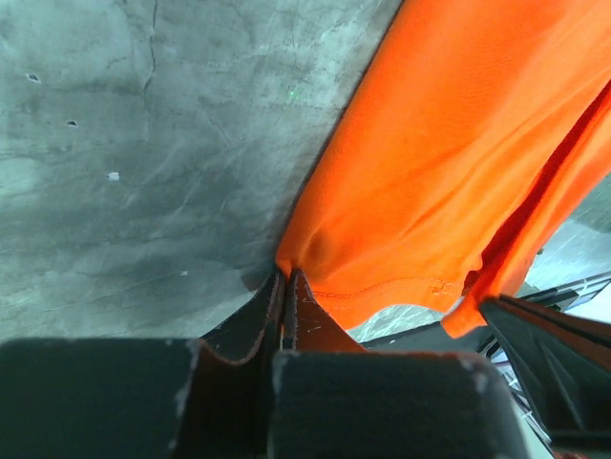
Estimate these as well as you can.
<question>Depth to point (185, 277), please. Use mm.</question>
<answer>about 127 millimeters</answer>
<question>What's the additional depth of point (479, 177) compared with point (215, 104)? Use mm.</question>
<answer>about 85 millimeters</answer>
<question>Determine whether point (371, 110) or point (139, 135) is closer to the camera.</question>
<answer>point (139, 135)</answer>
<question>Is the camera more than 300 millimeters away from point (482, 250)?</question>
<answer>nope</answer>
<question>i need the depth for point (244, 100)
Use mm.</question>
<answer>about 95 millimeters</answer>
